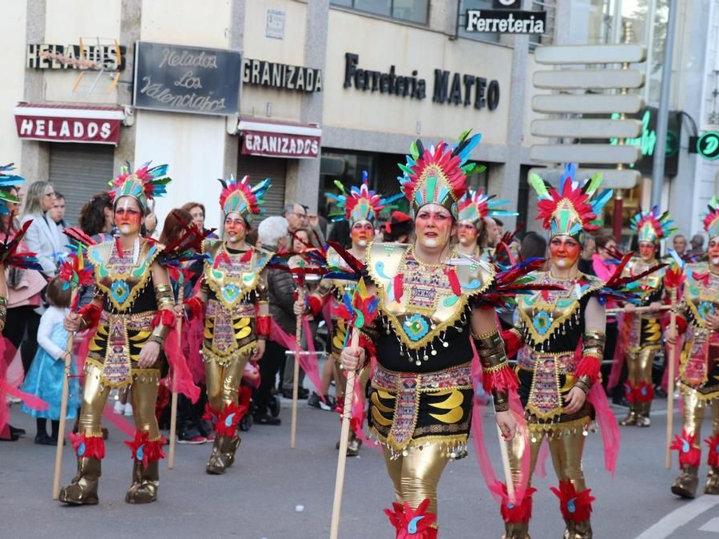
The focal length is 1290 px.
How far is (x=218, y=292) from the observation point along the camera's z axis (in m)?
10.4

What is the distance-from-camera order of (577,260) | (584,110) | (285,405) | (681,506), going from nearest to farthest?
(577,260) → (681,506) → (285,405) → (584,110)

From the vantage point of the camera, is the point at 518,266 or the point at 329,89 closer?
the point at 518,266

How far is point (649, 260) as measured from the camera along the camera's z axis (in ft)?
47.6

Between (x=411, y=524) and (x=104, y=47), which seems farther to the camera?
(x=104, y=47)

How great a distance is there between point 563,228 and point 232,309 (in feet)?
10.6

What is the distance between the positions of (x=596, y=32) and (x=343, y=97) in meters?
8.91

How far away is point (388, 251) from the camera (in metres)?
6.62

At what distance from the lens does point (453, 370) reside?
6495mm

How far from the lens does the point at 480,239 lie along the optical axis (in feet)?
42.3

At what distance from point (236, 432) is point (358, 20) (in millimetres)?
11896

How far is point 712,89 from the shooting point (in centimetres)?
3127

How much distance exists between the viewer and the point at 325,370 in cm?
1298

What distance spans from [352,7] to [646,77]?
1121cm

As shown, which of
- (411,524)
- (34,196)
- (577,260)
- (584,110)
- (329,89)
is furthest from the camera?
(329,89)

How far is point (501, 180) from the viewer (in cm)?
2497

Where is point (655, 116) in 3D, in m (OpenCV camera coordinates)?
(6.67, -3.46, 29.21)

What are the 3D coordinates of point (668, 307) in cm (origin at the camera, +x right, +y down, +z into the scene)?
(290, 36, 1217)

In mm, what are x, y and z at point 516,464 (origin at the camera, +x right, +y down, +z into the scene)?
(934, 1160, 7693)

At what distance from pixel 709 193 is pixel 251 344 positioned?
23.8m

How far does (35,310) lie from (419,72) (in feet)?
40.6

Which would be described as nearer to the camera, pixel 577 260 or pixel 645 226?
pixel 577 260

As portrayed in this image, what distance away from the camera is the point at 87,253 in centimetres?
871
